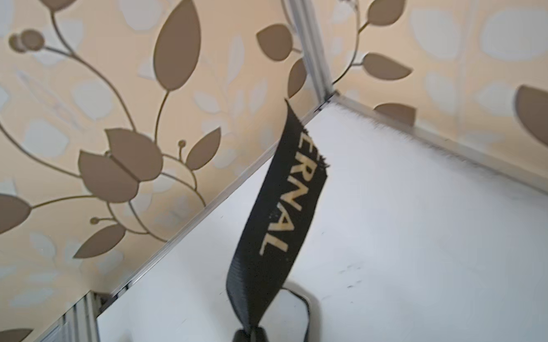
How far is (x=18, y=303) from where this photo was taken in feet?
1.710

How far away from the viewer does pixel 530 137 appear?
16.57 inches

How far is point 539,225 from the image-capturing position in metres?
0.390

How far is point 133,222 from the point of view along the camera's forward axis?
0.598m

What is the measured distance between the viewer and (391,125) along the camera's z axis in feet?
1.936

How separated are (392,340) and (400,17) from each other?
43.8 centimetres

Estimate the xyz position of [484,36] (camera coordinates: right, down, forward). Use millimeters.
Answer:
(262, -158, 383)

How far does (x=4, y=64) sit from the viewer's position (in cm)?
37.4

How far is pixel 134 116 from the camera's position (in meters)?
0.508

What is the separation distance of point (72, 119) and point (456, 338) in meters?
0.633

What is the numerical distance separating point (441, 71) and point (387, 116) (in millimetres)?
156

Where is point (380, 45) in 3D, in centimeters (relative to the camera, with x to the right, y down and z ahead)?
(18.6, -20.7, 52.5)

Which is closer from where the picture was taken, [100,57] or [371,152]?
[100,57]

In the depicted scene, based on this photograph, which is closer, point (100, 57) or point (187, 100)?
point (100, 57)

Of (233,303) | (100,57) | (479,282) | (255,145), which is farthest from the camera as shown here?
(255,145)

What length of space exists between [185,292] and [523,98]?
1.955 feet

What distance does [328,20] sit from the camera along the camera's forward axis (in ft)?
1.919

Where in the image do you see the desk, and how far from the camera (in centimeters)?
(446, 287), 38.2 centimeters

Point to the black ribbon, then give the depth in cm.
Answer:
(277, 210), 10.1 cm
